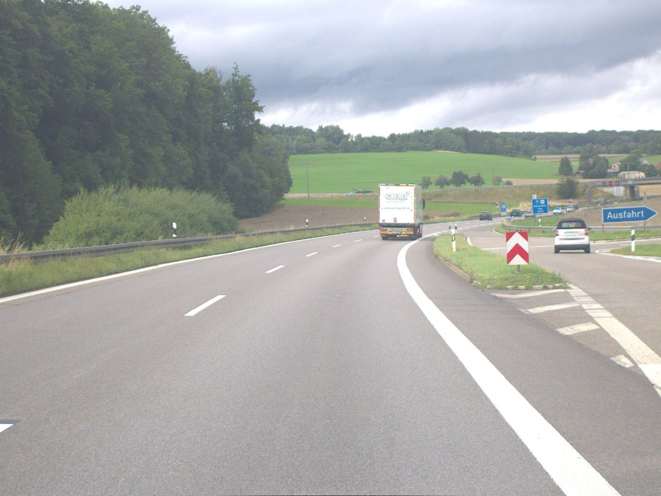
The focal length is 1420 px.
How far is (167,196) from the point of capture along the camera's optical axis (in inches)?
2473

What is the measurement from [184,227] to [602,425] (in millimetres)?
44775

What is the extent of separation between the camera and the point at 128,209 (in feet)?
187

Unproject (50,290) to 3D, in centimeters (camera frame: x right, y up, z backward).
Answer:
(-577, -87, -2920)

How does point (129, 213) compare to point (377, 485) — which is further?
point (129, 213)

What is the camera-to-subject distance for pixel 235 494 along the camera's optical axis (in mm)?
7871

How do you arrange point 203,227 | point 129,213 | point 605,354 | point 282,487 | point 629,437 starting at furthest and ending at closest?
point 203,227 > point 129,213 > point 605,354 > point 629,437 > point 282,487

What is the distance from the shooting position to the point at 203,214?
6622 centimetres

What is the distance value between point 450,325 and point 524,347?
3.45m

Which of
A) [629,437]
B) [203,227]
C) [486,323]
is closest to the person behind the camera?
[629,437]

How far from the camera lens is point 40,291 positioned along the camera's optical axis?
28.4m

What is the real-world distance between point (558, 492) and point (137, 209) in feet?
165

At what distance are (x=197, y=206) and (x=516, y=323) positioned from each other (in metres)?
46.9

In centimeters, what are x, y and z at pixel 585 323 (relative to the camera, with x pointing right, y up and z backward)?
(372, -110, -2069)

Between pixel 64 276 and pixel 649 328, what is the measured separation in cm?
1605

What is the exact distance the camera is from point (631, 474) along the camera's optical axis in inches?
339

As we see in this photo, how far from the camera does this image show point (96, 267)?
116 feet

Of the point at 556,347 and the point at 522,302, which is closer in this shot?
the point at 556,347

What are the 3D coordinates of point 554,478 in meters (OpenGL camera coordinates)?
(1.34, -1.37, -8.45)

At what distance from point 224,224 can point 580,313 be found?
49.6m

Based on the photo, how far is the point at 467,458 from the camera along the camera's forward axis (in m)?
9.20

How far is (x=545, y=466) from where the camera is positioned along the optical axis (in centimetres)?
894

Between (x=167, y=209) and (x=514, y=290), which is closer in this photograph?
(x=514, y=290)
